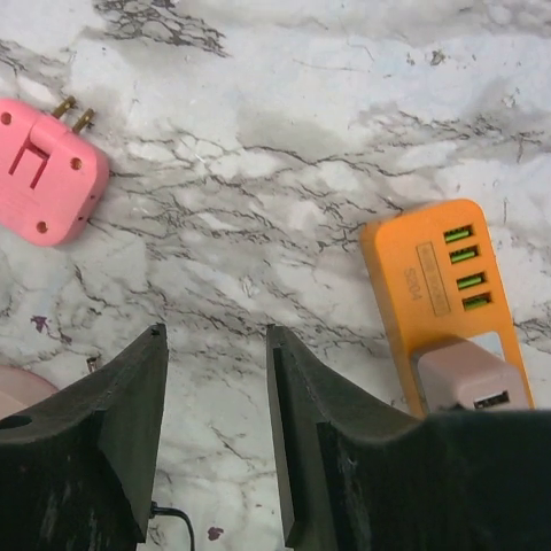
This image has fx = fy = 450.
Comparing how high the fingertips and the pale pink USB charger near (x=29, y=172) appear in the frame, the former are lower.
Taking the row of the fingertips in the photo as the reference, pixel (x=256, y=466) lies below it.
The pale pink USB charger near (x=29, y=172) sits 13.7 centimeters from the gripper's fingertips.
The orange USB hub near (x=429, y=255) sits 10.7 centimeters from the gripper's fingertips.
